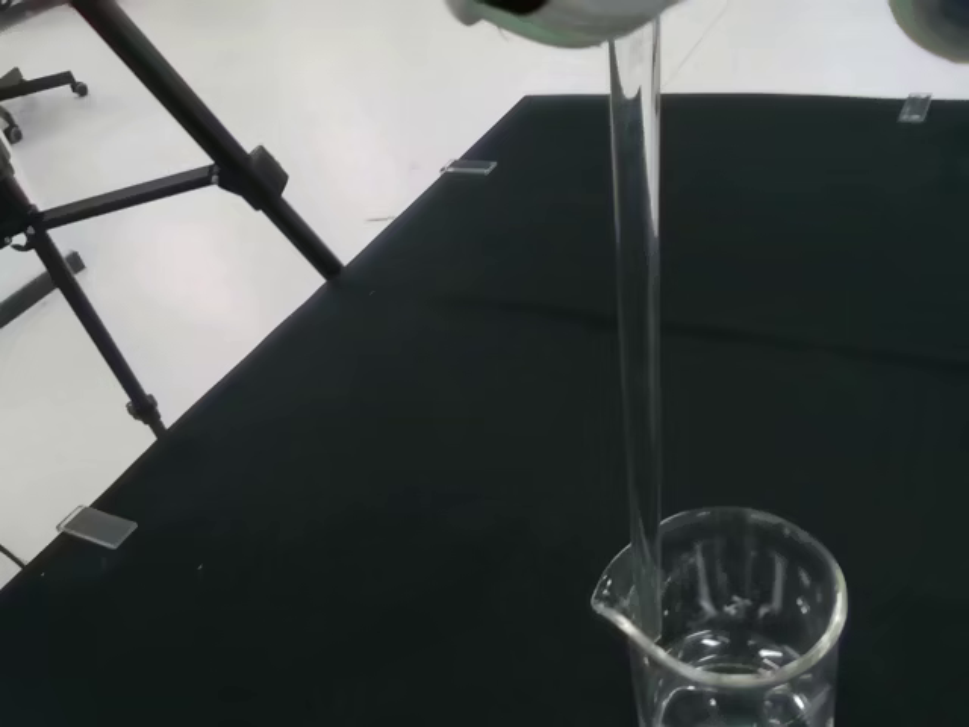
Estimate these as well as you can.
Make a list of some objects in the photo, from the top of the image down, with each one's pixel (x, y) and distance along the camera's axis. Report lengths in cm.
1. black tripod: [256, 176], 64.6 cm
2. clear glass beaker: [754, 606], 32.1 cm

